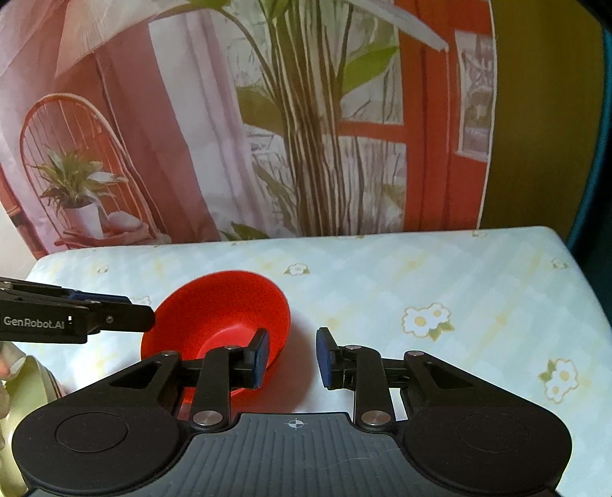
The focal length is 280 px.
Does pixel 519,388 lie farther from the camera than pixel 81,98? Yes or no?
No.

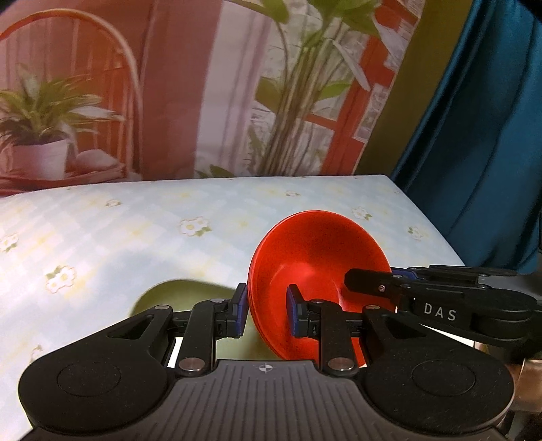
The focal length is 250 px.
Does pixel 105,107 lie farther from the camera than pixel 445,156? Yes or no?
No.

